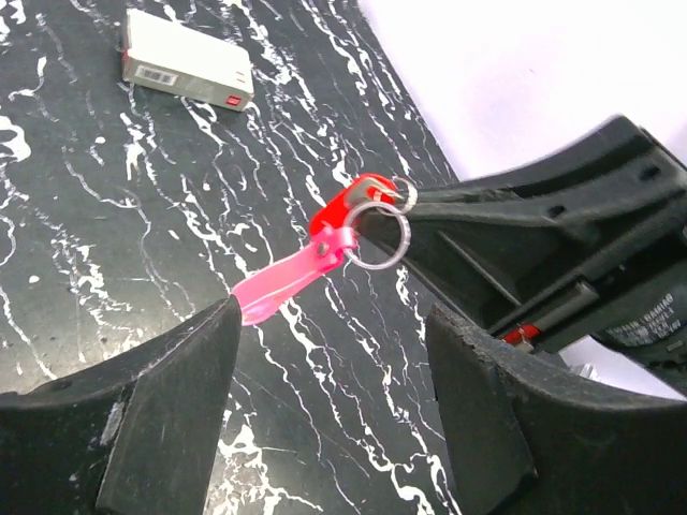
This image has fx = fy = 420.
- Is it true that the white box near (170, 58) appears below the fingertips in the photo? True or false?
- false
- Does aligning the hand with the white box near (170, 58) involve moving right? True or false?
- false
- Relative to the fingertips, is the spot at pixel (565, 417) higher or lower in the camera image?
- lower
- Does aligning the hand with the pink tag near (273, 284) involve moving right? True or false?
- false
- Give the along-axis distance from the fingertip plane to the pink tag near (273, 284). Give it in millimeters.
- 39 mm
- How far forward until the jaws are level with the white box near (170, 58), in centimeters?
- 28.9 cm
